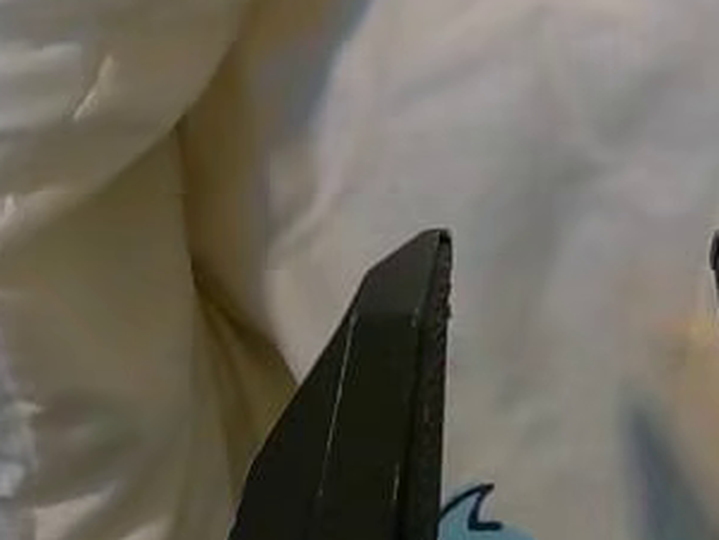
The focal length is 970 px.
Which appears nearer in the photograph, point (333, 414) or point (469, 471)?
point (333, 414)

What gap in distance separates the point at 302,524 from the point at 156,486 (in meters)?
0.112

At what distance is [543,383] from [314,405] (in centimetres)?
8.0

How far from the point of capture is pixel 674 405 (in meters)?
0.145

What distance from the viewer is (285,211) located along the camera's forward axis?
185 millimetres

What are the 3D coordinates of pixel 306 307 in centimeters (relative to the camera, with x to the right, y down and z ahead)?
(-0.9, 0.6, 18.2)

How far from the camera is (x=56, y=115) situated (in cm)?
16.3

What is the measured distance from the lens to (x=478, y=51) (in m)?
0.154

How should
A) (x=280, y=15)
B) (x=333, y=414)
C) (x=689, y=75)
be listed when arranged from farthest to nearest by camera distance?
(x=280, y=15)
(x=689, y=75)
(x=333, y=414)

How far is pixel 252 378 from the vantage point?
0.197 meters

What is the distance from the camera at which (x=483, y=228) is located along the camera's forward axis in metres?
0.158

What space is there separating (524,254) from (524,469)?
0.035 m

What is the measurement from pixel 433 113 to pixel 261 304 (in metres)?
0.053

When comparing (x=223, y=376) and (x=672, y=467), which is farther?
(x=223, y=376)

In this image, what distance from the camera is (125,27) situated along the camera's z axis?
0.538 ft

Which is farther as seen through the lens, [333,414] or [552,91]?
[552,91]

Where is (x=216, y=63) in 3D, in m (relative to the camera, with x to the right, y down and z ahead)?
(-0.027, -0.039, 0.185)

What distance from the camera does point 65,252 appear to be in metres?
0.171

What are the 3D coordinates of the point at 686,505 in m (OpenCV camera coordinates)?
(0.049, 0.035, 0.146)

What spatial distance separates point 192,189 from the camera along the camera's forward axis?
19.7 cm

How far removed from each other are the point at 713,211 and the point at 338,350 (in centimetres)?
7.7

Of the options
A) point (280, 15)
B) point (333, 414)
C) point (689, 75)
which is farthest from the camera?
point (280, 15)

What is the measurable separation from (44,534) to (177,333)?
38 millimetres
